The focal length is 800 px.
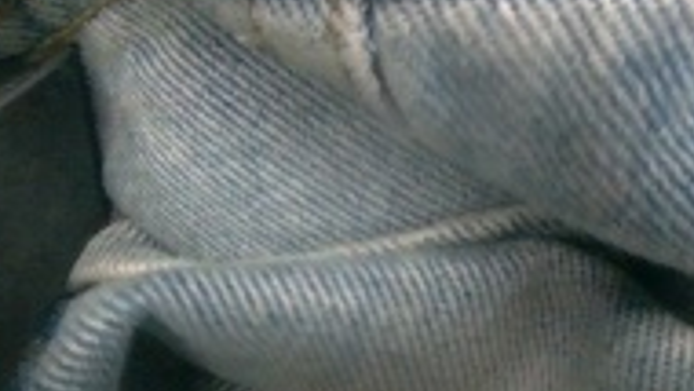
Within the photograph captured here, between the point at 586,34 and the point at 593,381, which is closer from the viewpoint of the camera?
the point at 586,34

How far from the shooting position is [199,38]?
0.069m

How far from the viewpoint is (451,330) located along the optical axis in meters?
0.069

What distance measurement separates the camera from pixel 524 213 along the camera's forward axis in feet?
0.223

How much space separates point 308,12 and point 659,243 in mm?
32

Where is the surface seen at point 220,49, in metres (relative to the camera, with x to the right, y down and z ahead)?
(-0.010, -0.012, 0.068)

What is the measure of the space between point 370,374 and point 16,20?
0.047 m

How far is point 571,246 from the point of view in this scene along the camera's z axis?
0.224 feet

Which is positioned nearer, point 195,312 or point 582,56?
point 582,56

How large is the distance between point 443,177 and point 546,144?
13mm

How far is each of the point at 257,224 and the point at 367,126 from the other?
1.4cm

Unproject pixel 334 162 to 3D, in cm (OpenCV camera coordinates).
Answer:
(-0.1, -0.3, 6.8)

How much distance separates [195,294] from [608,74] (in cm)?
4.3

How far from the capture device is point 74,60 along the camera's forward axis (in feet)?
0.256

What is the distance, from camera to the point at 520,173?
2.34 inches

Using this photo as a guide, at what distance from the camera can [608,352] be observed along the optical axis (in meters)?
0.070

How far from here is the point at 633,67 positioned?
51 millimetres

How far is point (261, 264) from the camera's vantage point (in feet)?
0.241

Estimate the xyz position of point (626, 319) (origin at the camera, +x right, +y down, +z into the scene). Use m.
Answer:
(0.025, 0.011, 0.069)

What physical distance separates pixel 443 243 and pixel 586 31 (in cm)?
2.5

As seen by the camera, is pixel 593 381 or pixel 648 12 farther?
pixel 593 381
